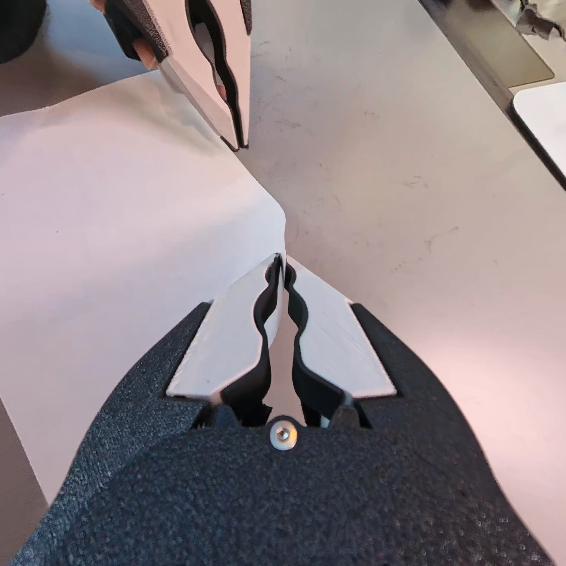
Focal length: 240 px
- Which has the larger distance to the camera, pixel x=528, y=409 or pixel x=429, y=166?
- I'd go with pixel x=429, y=166.
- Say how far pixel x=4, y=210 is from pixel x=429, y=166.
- approx 36.1 centimeters
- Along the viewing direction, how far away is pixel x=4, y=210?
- Pixel x=4, y=210 sits about 17.6 centimeters away.
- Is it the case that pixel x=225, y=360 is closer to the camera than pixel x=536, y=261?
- Yes.
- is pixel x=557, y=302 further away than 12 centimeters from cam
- Yes.
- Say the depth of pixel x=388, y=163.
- That's 23.0 centimeters.
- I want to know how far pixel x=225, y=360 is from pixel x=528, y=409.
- Close to 23.7 centimeters.
